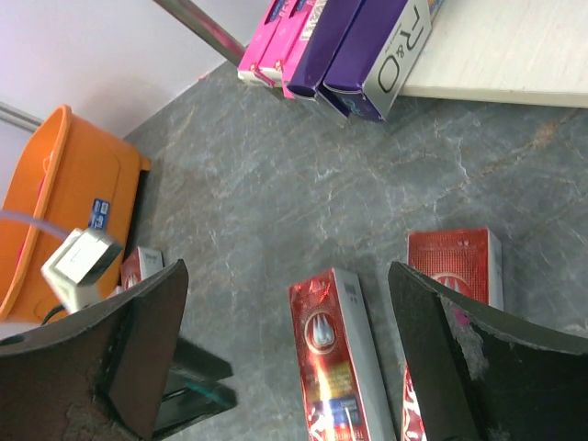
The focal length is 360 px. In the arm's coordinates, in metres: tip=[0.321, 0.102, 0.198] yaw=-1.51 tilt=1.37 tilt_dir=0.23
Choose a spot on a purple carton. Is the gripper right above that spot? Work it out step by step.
Purple carton: at (374, 60)
Going straight down, the gripper lands at: (441, 324)
Gap right in the picture ~ 0.025 m (measured in the arm's xy plane; from this camera angle, the point appears left of the landing spot)
Gap up in the picture ~ 0.166 m
Picture right, in the arm's axes = (cos(yaw), sin(yaw)) = (cos(-1.51), sin(-1.51)) = (0.061, -0.998)
Picture up, in the arm's axes = (-sin(yaw), cos(yaw)) = (0.998, 0.061)
Move = gap right * picture right + gap up * picture up = 0.025 * (0.061, -0.998) + 0.166 * (0.998, 0.061) = (0.167, -0.015) m
Target = tip + move = (0.321, 0.102) + (0.167, -0.015) = (0.488, 0.087) m
Length of the move = sqrt(0.167**2 + (-0.015)**2) = 0.168 m
Lined up (within 0.02 m)? 0.168 >= 0.02, so no
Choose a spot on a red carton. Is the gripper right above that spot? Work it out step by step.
Red carton: at (462, 259)
Going straight down, the gripper lands at: (441, 324)
Gap right in the picture ~ 0.036 m
Gap up in the picture ~ 0.034 m
Picture right, in the arm's axes = (cos(yaw), sin(yaw)) = (cos(-1.51), sin(-1.51)) = (0.061, -0.998)
Picture up, in the arm's axes = (-sin(yaw), cos(yaw)) = (0.998, 0.061)
Move = gap right * picture right + gap up * picture up = 0.036 * (0.061, -0.998) + 0.034 * (0.998, 0.061) = (0.036, -0.034) m
Target = tip + move = (0.321, 0.102) + (0.036, -0.034) = (0.357, 0.068) m
Length of the move = sqrt(0.036**2 + (-0.034)**2) = 0.050 m
Lined up (within 0.02 m)? 0.050 >= 0.02, so no
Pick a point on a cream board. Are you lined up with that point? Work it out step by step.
Cream board: at (503, 50)
Going straight down, the gripper lands at: (441, 324)
Gap right in the picture ~ 0.097 m
Gap up in the picture ~ 0.162 m
Picture right, in the arm's axes = (cos(yaw), sin(yaw)) = (cos(-1.51), sin(-1.51)) = (0.061, -0.998)
Picture up, in the arm's axes = (-sin(yaw), cos(yaw)) = (0.998, 0.061)
Move = gap right * picture right + gap up * picture up = 0.097 * (0.061, -0.998) + 0.162 * (0.998, 0.061) = (0.168, -0.087) m
Target = tip + move = (0.321, 0.102) + (0.168, -0.087) = (0.489, 0.015) m
Length of the move = sqrt(0.168**2 + (-0.087)**2) = 0.189 m
Lined up (within 0.02 m)? 0.189 >= 0.02, so no
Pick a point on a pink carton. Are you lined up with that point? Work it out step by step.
Pink carton: at (248, 73)
Going straight down, the gripper lands at: (441, 324)
Gap right in the picture ~ -0.123 m
Gap up in the picture ~ 0.270 m
Picture right, in the arm's axes = (cos(yaw), sin(yaw)) = (cos(-1.51), sin(-1.51)) = (0.061, -0.998)
Picture up, in the arm's axes = (-sin(yaw), cos(yaw)) = (0.998, 0.061)
Move = gap right * picture right + gap up * picture up = -0.123 * (0.061, -0.998) + 0.270 * (0.998, 0.061) = (0.262, 0.139) m
Target = tip + move = (0.321, 0.102) + (0.262, 0.139) = (0.583, 0.241) m
Length of the move = sqrt(0.262**2 + 0.139**2) = 0.297 m
Lined up (within 0.02 m)? 0.297 >= 0.02, so no
